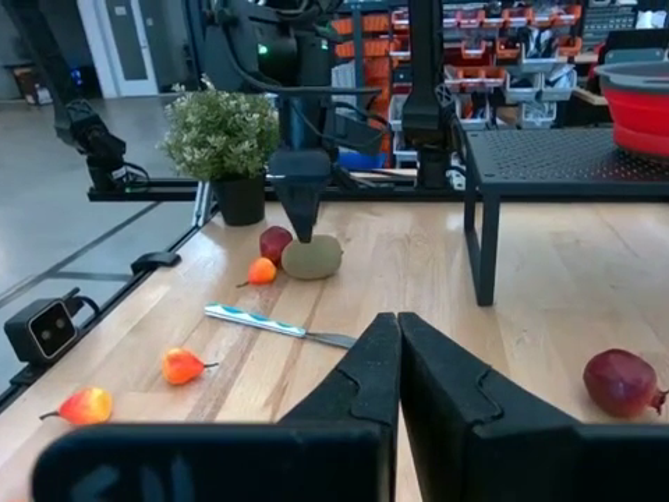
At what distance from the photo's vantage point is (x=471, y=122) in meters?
2.312

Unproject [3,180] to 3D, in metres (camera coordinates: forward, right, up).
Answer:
(4.331, -3.127, 0.667)

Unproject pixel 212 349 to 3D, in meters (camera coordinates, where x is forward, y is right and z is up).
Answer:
(0.438, -0.117, -0.095)

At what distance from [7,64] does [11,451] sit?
6.584m

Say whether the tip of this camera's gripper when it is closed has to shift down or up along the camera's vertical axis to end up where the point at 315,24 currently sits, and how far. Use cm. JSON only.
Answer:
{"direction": "up", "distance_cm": 23.8}

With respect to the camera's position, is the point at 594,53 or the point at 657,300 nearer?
the point at 657,300

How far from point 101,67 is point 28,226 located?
10.055ft

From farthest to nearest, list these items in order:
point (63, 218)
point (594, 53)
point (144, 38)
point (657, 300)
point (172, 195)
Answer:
point (144, 38) > point (63, 218) > point (594, 53) > point (172, 195) > point (657, 300)

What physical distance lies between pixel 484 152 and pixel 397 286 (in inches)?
7.03

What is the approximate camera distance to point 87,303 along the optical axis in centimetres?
51.3

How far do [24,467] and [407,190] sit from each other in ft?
2.007

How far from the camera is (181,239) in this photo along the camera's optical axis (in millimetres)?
685

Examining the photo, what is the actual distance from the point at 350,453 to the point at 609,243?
65.3 centimetres

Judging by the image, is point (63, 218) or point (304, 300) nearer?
point (304, 300)

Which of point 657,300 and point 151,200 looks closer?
point 657,300

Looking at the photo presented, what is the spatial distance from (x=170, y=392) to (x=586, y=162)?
0.450 m

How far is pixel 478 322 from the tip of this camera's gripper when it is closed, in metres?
0.364

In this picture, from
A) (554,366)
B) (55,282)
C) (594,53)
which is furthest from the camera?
(55,282)

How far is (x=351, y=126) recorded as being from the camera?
47.1 cm

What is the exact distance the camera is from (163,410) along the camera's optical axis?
37.0 centimetres

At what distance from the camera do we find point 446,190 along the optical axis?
74.8 cm

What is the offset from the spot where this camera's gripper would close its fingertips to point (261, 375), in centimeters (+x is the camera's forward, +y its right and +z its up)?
(29.2, -7.9, -9.1)

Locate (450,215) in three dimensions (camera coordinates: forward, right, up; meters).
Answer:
(0.697, 0.183, 0.056)

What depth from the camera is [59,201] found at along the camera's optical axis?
12.167 ft

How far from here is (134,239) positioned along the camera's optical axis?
2.930m

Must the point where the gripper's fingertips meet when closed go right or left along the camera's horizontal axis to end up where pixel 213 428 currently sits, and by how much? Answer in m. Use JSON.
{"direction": "left", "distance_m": 0.024}

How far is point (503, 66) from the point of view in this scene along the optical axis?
7.432ft
